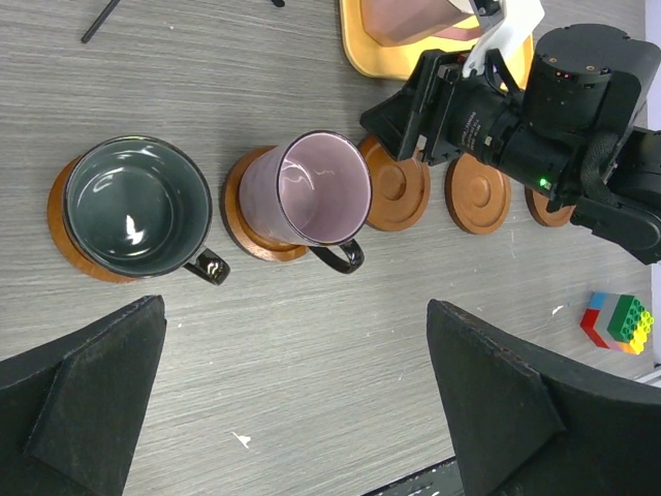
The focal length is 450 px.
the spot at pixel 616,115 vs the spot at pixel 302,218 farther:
the spot at pixel 302,218
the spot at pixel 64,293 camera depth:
33.2 centimeters
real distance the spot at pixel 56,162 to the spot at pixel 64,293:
10.1 centimeters
